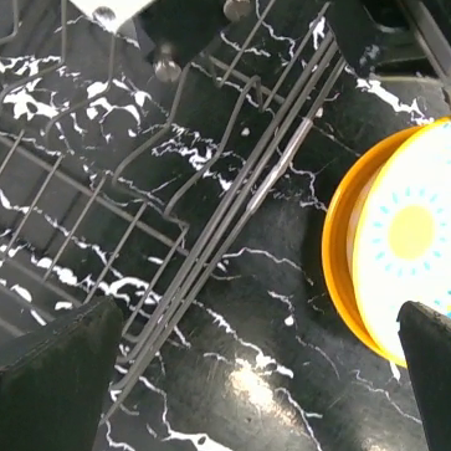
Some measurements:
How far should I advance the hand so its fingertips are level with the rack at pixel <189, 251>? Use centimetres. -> 12.3 cm.
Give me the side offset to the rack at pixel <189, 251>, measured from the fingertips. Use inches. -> Left: 2.0 in.
